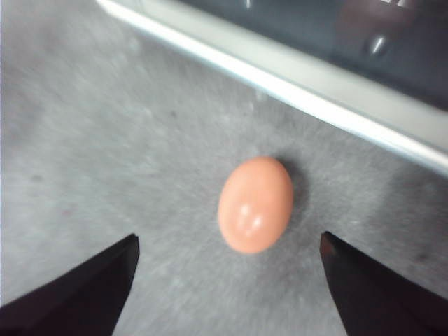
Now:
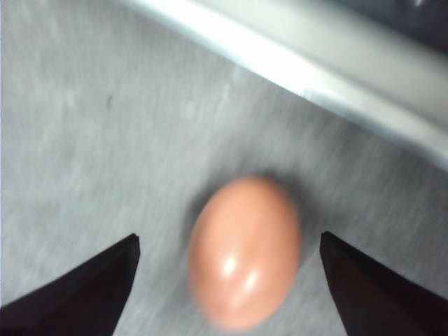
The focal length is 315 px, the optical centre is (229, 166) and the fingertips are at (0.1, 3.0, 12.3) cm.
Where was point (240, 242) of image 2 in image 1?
[252, 197]
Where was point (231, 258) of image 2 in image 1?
[246, 207]
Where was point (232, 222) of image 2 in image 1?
[247, 185]
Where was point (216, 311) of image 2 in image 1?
[236, 240]
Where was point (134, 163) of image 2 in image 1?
[187, 154]
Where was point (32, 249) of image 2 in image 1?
[115, 212]
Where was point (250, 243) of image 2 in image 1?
[258, 197]
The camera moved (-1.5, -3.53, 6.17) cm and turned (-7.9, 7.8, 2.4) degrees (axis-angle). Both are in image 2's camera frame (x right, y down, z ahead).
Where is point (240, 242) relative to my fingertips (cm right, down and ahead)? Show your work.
Match in image 1: (252, 197)
Lens distortion: small
Without the rotation = (252, 197) rotated by (7.9, -7.8, -2.4) degrees = (209, 153)
Shift in y = 153 - 242 = -89 px
Pixels from centre = 153 - 166 = -13 px
Depth = (focal length * move down - pixels from centre * move ahead) / shift = (315 * (-3.53) - (-13) * 6.17) / (-89) = (-1111.95 - (-80.21)) / (-89) = -1031.74 / (-89) = 11.6 cm
Right of the camera = (x - centre x) * depth / focal length = (240 - 229) * 11.6 / 315 = 0.4 cm
Down from the camera = (y - centre y) * depth / focal length = (242 - 166) * 11.6 / 315 = 2.8 cm
From the fingertips = (right, down, depth) - fingertips = (0.4, 2.8, 11.6) - (0.1, 3.0, 12.3) = (0.3, -0.2, -0.7) cm
Would closing now pinch that exact spot? yes
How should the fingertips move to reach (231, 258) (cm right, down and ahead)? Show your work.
Match in image 1: (246, 207)
Lens distortion: small
Without the rotation = (246, 207) rotated by (7.9, -7.8, -2.4) degrees = (204, 163)
Shift in y = 163 - 258 = -95 px
Pixels from centre = 163 - 166 = -3 px
Depth = (focal length * move down - pixels from centre * move ahead) / shift = (315 * (-3.53) - (-3) * 6.17) / (-95) = (-1111.95 - (-18.51)) / (-95) = -1093.44 / (-95) = 11.5 cm
Right of the camera = (x - centre x) * depth / focal length = (231 - 229) * 11.5 / 315 = 0.1 cm
Down from the camera = (y - centre y) * depth / focal length = (258 - 166) * 11.5 / 315 = 3.4 cm
From the fingertips = (right, down, depth) - fingertips = (0.1, 3.4, 11.5) - (0.1, 3.0, 12.3) = (0.0, 0.4, -0.8) cm
Would closing now pinch that exact spot? yes
